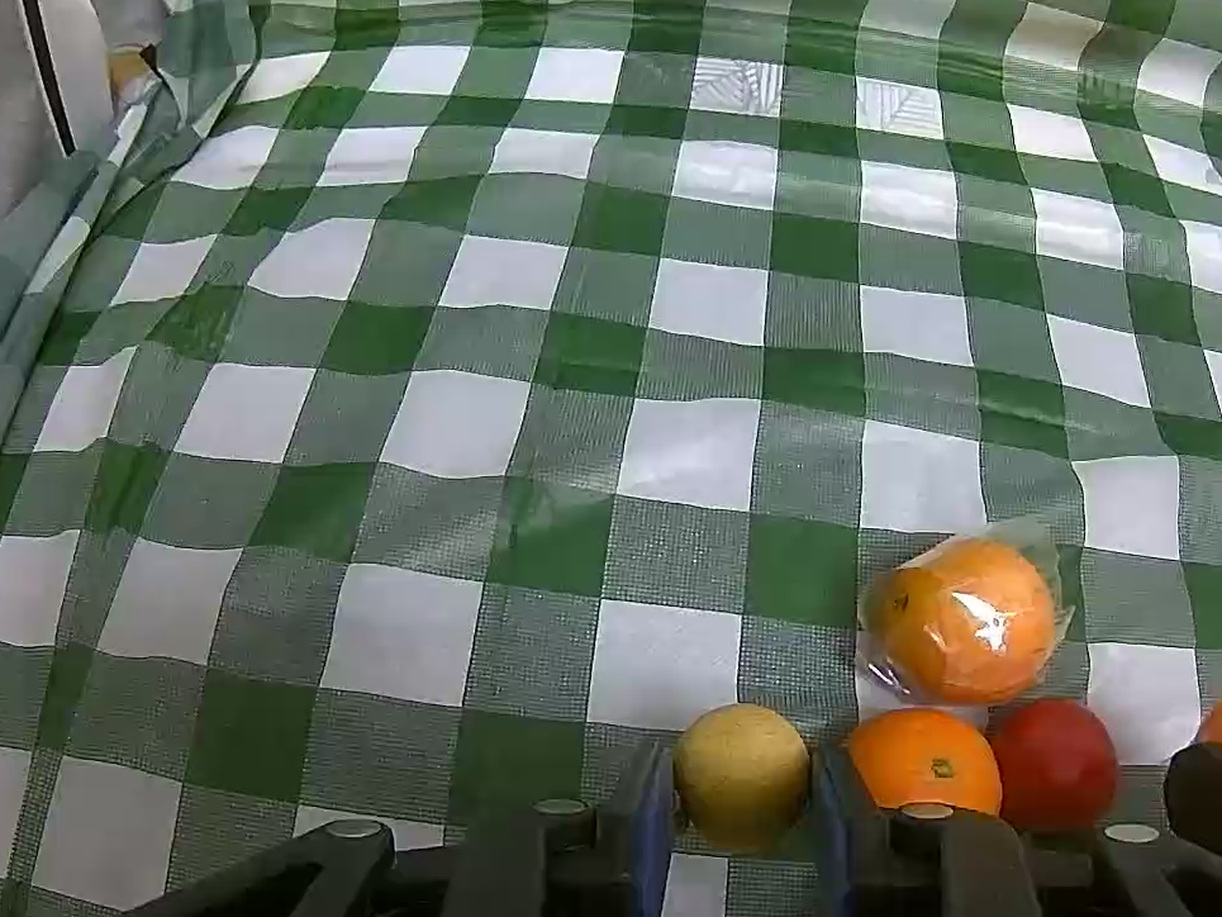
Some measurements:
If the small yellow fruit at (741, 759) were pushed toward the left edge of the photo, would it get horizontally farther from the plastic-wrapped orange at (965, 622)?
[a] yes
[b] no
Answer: [a]
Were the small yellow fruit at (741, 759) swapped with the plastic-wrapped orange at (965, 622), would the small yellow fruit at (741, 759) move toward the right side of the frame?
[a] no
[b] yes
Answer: [b]
